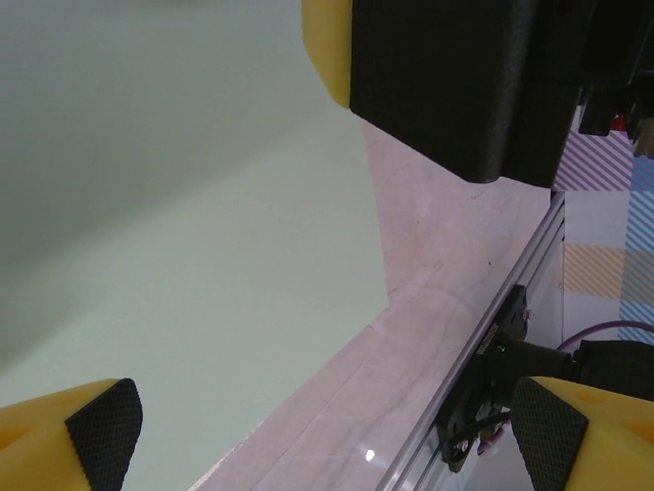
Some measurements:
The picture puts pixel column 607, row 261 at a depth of 58.1 centimeters.
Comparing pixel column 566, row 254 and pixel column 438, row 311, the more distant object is pixel column 566, row 254.
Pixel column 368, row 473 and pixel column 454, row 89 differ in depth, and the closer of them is pixel column 454, row 89.
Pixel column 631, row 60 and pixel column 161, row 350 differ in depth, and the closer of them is pixel column 631, row 60.
